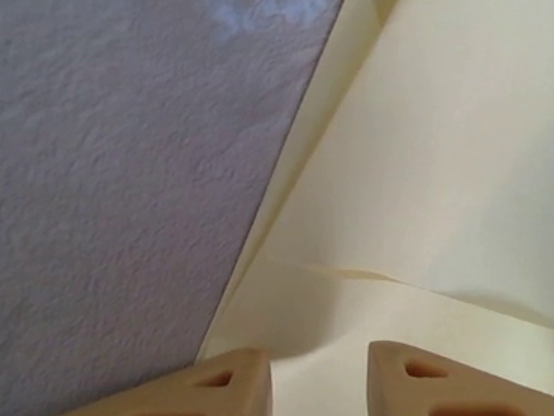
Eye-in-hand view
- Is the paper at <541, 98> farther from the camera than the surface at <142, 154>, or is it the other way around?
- The paper at <541, 98>.
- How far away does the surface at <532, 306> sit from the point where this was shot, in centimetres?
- 14.2 centimetres.
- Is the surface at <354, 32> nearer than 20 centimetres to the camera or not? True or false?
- True.
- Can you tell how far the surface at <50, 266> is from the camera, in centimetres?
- 6.9 centimetres.
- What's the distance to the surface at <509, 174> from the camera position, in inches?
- 4.5 inches.
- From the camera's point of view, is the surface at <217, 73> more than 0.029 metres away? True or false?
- True.
